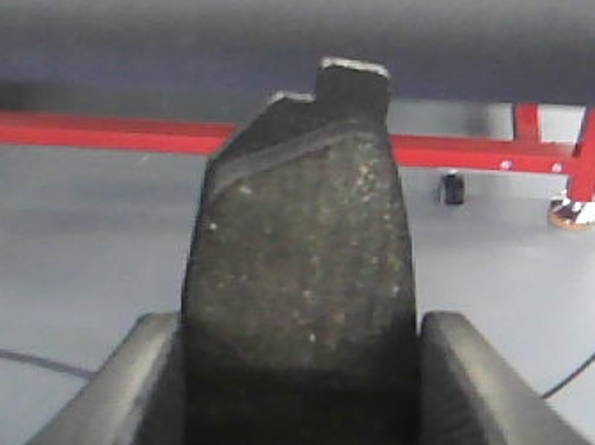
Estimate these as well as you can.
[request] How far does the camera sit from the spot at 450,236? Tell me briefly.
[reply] Somewhere near 161.6 centimetres.
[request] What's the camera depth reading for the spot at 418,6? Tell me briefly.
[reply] 57.0 centimetres from the camera.
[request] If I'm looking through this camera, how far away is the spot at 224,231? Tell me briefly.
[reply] 13.0 centimetres.
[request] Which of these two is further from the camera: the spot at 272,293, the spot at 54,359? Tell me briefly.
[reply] I'd go with the spot at 54,359.
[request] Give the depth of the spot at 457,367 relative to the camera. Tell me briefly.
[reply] 10.7 centimetres, roughly.
